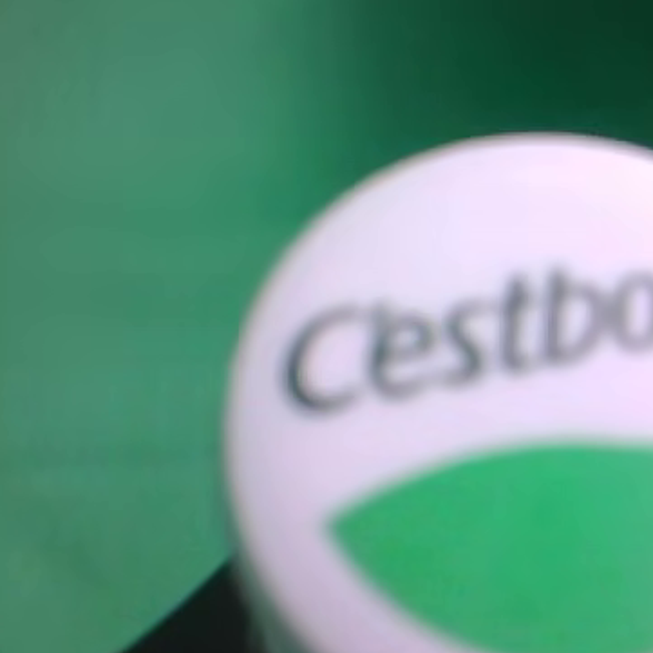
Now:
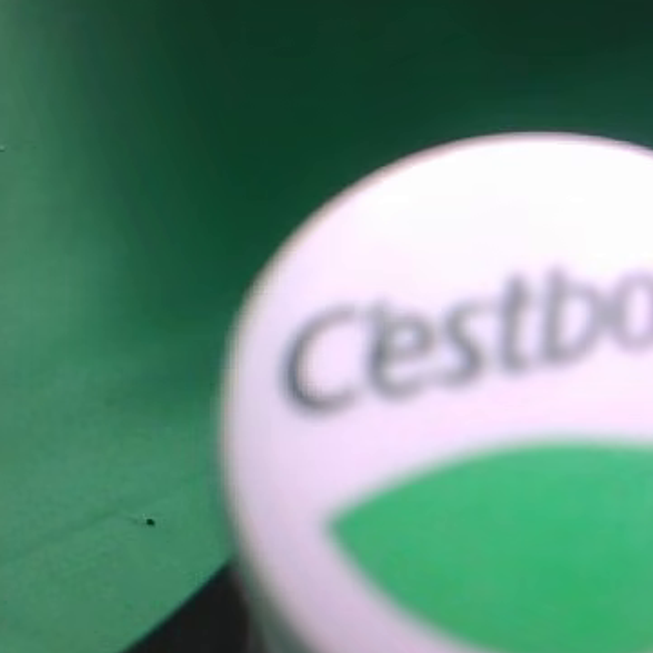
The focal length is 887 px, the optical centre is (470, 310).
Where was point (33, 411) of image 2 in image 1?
[181, 272]
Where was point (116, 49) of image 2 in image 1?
out of view
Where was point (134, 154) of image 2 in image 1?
out of view
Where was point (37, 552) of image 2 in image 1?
[136, 456]
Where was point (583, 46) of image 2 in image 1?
out of view
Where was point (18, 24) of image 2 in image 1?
out of view
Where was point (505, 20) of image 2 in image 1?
out of view
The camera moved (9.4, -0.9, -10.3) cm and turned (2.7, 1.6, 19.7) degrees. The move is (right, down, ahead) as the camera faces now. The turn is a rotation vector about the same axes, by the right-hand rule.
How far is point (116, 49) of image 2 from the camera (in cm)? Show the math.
In image 1: out of view, so can't triangulate
Depth ~ 49.6 cm
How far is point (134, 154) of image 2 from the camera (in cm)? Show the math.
In image 1: out of view, so can't triangulate
Depth ~ 46.6 cm
